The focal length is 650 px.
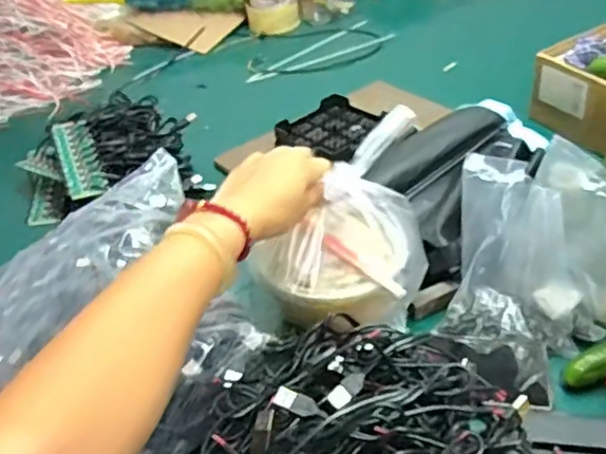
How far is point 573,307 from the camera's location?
1.907 feet

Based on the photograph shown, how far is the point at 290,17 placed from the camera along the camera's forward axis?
3.967 feet

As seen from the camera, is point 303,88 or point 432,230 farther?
point 303,88

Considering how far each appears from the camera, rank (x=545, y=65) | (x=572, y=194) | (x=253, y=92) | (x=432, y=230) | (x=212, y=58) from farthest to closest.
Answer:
(x=212, y=58) → (x=253, y=92) → (x=545, y=65) → (x=432, y=230) → (x=572, y=194)

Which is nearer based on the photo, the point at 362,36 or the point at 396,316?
the point at 396,316

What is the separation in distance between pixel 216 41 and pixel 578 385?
890mm

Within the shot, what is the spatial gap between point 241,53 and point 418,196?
0.58 meters

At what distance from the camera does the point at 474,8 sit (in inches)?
48.13

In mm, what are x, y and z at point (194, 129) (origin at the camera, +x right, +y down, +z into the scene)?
(-147, -134, 900)

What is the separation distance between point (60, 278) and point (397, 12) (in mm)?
877

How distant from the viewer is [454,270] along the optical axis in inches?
24.60

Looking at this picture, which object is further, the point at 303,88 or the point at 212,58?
the point at 212,58

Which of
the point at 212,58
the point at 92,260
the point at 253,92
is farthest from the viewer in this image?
the point at 212,58

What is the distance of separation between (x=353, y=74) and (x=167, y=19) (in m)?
0.39

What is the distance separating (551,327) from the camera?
582 mm

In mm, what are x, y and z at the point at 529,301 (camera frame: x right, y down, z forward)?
(207, 68, 590)

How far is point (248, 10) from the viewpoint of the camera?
3.965 feet

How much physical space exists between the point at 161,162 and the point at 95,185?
0.347ft

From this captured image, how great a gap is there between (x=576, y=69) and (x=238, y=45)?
59.9 cm

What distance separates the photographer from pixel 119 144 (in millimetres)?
835

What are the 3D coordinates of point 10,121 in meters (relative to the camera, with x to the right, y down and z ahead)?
(-0.449, -0.162, 1.022)

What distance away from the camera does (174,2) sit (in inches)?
47.51

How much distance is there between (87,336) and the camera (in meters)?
0.36
